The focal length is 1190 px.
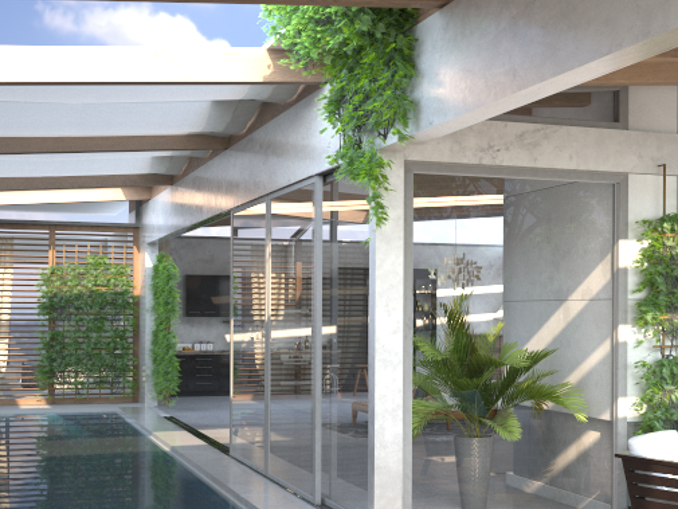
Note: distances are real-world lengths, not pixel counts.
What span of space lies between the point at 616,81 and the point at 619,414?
8.20ft

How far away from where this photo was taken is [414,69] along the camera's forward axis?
25.1 ft

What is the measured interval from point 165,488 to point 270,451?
102 centimetres

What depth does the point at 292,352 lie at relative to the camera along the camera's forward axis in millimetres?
10683

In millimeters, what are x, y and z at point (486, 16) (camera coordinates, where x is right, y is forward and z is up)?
(810, 6538, 1299)

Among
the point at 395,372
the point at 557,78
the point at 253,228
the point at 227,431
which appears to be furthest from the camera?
the point at 227,431

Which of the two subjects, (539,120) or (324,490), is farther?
(324,490)

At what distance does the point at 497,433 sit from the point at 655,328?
1.53m

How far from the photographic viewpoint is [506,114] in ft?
28.6

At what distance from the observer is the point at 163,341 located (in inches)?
753

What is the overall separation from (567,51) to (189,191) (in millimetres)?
10982

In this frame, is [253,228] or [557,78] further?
[253,228]

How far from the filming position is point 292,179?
422 inches

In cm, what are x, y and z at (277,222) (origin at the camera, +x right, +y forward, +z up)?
(-57, 1133, 30)

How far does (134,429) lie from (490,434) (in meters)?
9.39

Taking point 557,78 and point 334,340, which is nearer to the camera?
point 557,78

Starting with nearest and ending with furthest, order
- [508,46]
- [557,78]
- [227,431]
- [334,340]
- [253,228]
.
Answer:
[557,78]
[508,46]
[334,340]
[253,228]
[227,431]

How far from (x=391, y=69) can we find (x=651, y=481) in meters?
3.14

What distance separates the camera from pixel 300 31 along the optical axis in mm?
8188

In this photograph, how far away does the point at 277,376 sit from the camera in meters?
11.2

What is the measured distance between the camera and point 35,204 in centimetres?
2091

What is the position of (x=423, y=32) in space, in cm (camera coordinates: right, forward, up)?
(53, 751, 138)

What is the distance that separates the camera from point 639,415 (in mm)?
8840
